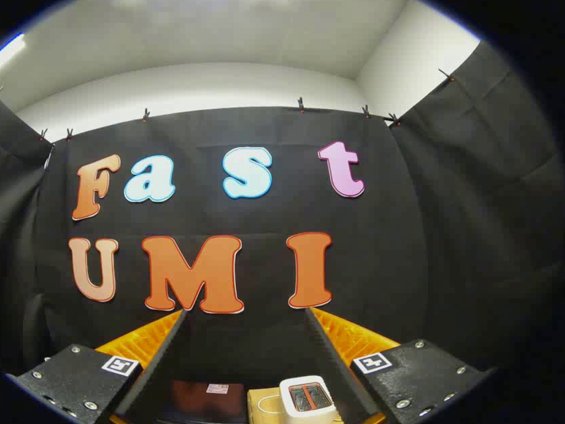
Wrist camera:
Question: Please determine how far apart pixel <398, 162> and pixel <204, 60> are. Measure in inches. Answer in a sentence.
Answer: As the crow flies, pixel <398, 162> to pixel <204, 60> is 73.2 in.

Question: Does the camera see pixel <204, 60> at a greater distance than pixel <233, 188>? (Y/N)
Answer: Y

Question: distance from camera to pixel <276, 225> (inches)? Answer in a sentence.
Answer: Seen from the camera, pixel <276, 225> lies at a depth of 28.0 in.

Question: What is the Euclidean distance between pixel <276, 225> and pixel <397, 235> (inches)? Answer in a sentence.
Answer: From pixel <276, 225> to pixel <397, 235> it is 18.3 in.

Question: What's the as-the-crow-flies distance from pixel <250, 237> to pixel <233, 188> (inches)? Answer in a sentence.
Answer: A string stretched from pixel <250, 237> to pixel <233, 188> would measure 7.8 in.

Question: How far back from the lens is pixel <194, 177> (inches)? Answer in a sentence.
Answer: Judging by eye, pixel <194, 177> is 28.3 in from the camera.

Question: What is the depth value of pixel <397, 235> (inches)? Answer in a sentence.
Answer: Pixel <397, 235> appears at a camera distance of 29.8 in.

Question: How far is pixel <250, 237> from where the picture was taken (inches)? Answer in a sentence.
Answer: The camera is separated from pixel <250, 237> by 26.9 in.

